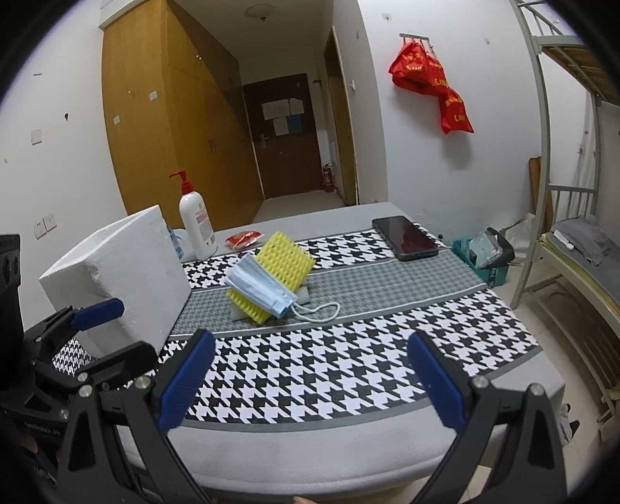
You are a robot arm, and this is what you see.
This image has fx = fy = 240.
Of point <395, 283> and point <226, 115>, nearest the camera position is point <395, 283>.
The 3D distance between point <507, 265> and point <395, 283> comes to 143.1 centimetres.
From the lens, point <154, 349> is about 10.8 centimetres away.
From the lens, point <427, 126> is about 111.1 centimetres away.
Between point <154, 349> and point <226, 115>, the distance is 293.0 centimetres.
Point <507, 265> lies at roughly 115.0 centimetres from the camera.
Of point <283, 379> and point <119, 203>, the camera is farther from point <119, 203>.
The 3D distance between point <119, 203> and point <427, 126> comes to 215.3 centimetres.
